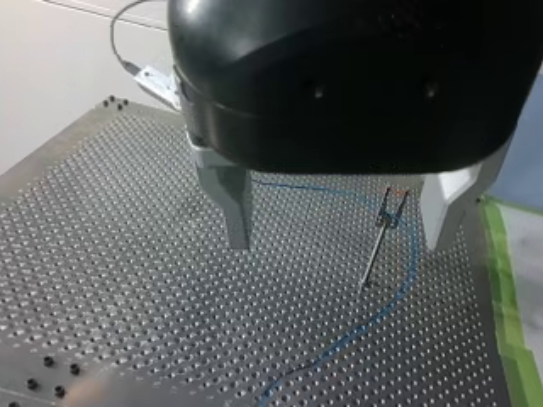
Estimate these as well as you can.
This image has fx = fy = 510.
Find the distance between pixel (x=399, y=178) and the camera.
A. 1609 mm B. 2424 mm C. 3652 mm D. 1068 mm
D
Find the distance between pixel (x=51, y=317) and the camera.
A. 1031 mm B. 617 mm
B
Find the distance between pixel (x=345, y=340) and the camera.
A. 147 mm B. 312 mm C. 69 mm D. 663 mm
D
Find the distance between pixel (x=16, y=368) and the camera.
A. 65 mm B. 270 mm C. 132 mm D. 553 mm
D
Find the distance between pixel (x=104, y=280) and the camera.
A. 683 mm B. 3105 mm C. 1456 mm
A
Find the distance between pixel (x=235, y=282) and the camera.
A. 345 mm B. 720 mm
B
